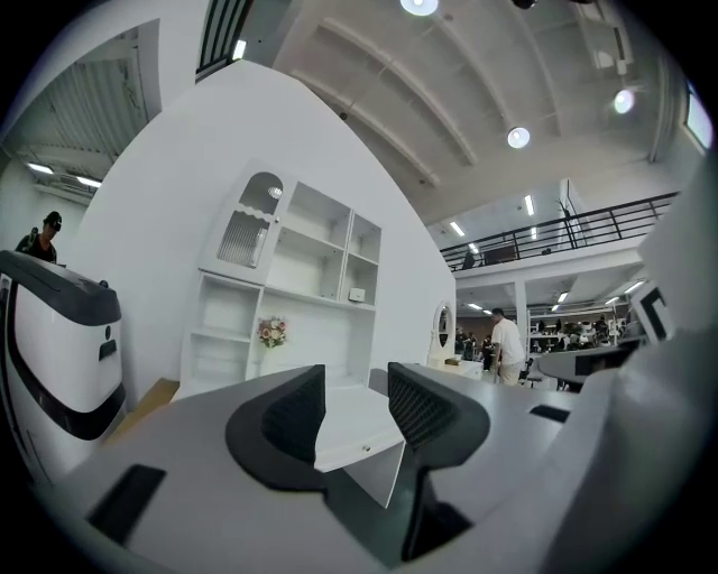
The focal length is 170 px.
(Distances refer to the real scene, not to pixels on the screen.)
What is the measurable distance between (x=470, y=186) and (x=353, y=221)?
16.446ft

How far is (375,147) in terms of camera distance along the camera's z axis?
3.761 metres

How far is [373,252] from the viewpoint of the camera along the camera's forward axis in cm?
125.4

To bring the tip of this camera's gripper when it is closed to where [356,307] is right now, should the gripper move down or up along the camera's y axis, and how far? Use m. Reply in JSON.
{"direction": "down", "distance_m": 0.096}

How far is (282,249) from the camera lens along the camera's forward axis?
101.5cm

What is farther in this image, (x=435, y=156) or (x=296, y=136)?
(x=435, y=156)

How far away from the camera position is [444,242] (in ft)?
18.691

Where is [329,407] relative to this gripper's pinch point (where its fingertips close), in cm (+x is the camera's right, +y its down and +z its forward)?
(-13.9, 53.0, 57.6)

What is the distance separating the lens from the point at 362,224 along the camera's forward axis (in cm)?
122.4

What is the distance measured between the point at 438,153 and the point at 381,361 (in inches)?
214.84

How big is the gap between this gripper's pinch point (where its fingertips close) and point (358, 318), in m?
1.144

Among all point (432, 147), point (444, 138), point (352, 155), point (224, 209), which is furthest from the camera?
point (432, 147)

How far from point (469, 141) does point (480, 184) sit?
1.234 metres

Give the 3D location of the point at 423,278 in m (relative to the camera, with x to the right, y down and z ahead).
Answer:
(0.801, -0.061, 1.965)

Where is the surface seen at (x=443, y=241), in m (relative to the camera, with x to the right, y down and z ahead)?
(3.176, -1.549, 5.729)

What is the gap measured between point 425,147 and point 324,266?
4.979 m

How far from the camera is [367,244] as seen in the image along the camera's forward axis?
1.336m

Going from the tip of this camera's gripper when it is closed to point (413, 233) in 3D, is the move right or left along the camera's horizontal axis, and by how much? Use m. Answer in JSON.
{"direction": "right", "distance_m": 0.677}

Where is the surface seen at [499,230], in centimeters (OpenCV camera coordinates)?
(435.8, -163.3, 415.3)

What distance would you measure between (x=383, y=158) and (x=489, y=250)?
12.564 ft

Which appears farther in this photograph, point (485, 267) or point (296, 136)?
point (485, 267)

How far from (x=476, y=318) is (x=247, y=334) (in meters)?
8.260

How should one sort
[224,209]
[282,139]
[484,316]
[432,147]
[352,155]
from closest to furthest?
[224,209] → [282,139] → [352,155] → [432,147] → [484,316]

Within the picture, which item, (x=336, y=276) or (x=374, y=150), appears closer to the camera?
(x=336, y=276)

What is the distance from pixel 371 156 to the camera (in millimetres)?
1683

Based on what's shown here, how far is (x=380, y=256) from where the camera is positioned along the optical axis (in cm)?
119.3

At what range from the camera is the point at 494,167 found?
341.0 centimetres
